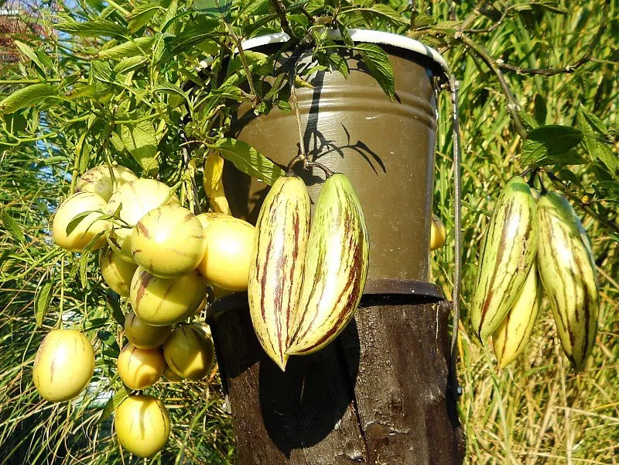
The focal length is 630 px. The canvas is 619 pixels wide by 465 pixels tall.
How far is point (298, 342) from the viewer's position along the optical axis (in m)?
0.53

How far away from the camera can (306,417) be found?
72 cm

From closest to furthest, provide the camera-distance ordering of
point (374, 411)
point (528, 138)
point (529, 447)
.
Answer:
1. point (528, 138)
2. point (374, 411)
3. point (529, 447)

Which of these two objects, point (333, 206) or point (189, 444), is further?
point (189, 444)

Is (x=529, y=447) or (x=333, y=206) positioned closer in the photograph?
(x=333, y=206)

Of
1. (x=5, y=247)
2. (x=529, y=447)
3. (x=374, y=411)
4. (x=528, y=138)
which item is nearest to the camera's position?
(x=528, y=138)

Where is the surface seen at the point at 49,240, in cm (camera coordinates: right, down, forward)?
(-83, 3, 200)

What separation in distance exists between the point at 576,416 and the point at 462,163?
2.35ft

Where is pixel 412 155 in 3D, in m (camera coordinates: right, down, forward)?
(0.13, -0.10, 0.80)

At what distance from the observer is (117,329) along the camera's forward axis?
155 cm

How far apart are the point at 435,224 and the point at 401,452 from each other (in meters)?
0.41

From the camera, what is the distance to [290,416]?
0.73m

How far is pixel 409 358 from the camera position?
0.75 metres

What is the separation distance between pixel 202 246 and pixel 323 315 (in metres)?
0.14

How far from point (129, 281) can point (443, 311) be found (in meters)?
0.40

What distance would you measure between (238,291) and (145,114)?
0.79ft

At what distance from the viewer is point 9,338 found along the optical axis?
7.32ft

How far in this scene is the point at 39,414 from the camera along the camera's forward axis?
7.52 ft

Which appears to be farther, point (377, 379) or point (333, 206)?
point (377, 379)

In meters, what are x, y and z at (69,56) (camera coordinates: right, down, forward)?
(-0.41, -0.30, 1.08)

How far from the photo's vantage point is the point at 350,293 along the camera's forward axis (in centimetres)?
55

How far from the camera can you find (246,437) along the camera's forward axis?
0.78 metres

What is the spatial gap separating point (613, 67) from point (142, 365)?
1.53 meters
